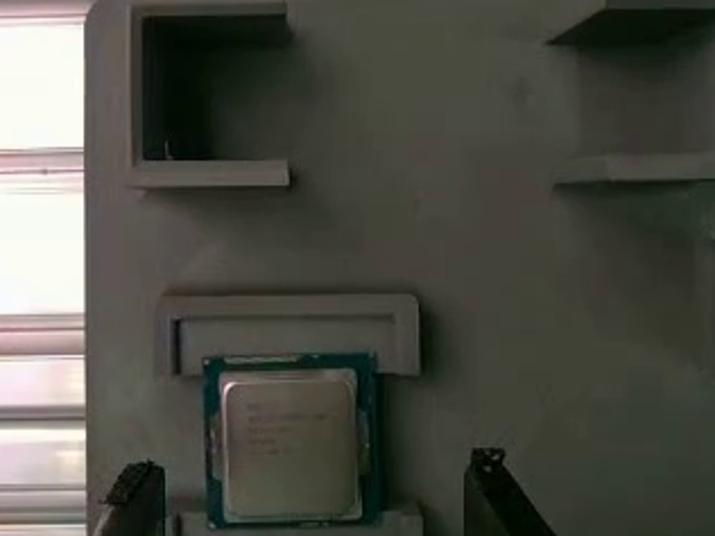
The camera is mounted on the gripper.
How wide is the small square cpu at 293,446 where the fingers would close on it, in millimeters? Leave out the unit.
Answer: 37
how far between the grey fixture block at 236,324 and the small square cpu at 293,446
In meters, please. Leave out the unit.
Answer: 0.029
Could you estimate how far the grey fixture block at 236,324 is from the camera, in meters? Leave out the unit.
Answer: 0.198
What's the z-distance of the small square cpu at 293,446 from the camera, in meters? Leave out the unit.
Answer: 0.192
